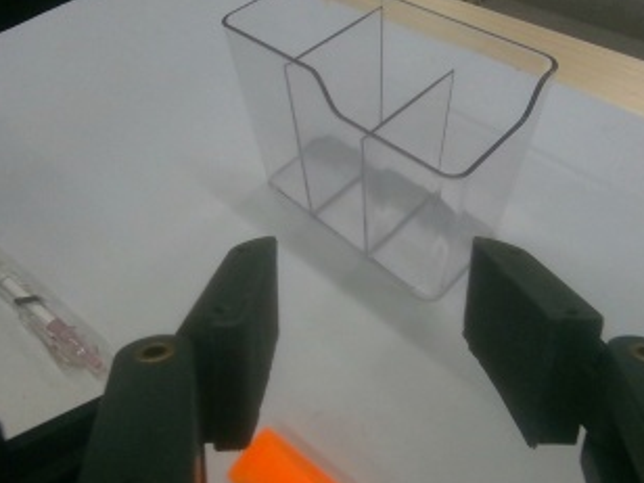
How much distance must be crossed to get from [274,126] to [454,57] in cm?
8.8

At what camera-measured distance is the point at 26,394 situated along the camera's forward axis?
211 mm

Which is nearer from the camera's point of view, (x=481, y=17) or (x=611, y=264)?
(x=611, y=264)

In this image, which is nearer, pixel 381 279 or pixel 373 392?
pixel 373 392

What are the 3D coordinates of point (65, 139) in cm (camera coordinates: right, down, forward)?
(-18.0, -7.2, 32.1)

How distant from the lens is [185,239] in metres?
0.258

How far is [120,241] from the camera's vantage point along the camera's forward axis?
0.261 m

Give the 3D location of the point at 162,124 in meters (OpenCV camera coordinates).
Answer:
(-0.113, -0.083, 0.322)

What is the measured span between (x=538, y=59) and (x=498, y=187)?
51mm

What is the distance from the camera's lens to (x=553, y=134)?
0.926 ft

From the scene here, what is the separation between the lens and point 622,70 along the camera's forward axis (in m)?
0.348

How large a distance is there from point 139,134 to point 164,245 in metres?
0.104

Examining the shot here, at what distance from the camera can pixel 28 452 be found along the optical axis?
5.9cm

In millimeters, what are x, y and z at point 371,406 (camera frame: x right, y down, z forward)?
(21, 71, 195)

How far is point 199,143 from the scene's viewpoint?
306 millimetres

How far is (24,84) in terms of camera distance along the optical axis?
36.5 cm

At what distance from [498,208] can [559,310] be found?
151 millimetres

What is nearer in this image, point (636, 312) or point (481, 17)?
point (636, 312)

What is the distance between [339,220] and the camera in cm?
23.6

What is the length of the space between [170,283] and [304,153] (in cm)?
9.9

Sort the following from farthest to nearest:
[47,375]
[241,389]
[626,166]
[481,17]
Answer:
[481,17] > [626,166] > [47,375] > [241,389]

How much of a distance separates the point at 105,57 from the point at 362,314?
31.8 cm

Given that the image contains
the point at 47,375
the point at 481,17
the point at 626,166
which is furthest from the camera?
the point at 481,17
